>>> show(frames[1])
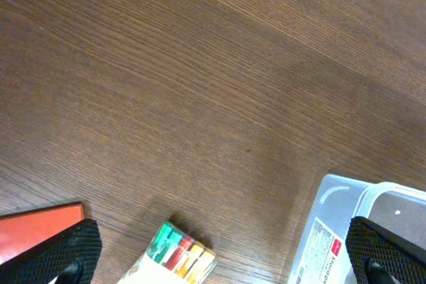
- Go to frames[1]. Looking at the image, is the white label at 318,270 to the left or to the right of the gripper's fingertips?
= right
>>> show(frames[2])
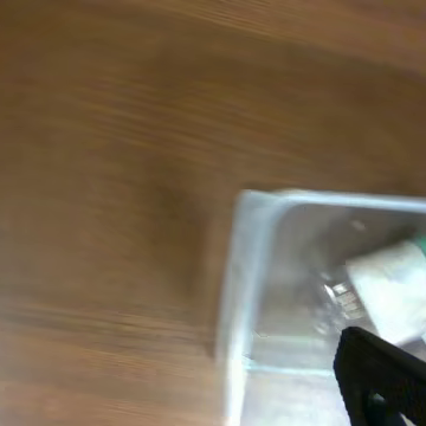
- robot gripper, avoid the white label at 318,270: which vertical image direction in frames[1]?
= up
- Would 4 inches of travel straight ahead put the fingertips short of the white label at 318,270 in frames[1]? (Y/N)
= N
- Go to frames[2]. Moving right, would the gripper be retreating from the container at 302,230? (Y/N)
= N
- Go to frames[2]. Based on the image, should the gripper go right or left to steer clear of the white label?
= left
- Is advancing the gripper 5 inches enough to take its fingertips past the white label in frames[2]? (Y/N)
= N
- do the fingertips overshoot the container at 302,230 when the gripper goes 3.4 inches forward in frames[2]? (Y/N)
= N
